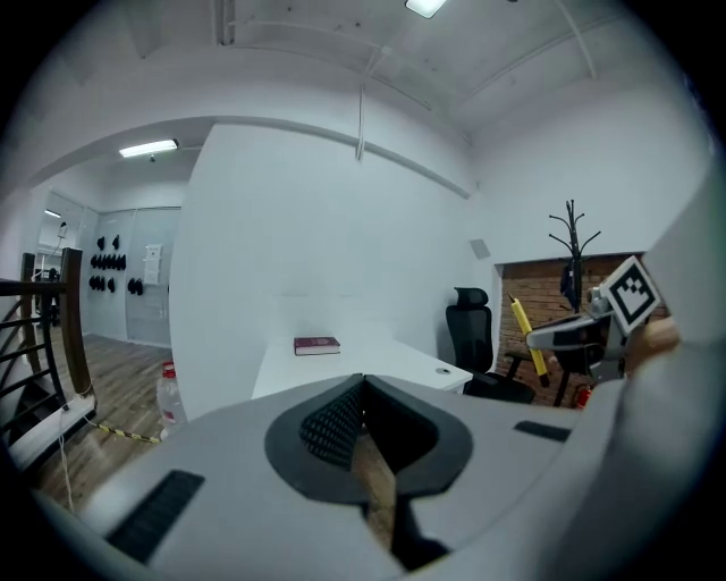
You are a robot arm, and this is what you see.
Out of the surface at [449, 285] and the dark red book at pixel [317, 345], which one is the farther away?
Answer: surface at [449, 285]
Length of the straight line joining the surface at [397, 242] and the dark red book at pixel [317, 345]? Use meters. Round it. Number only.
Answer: 0.9
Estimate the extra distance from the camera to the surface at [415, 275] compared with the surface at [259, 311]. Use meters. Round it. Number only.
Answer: 0.4
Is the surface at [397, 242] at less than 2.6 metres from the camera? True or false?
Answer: True.
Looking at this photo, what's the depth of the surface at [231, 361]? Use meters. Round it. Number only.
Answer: 0.8
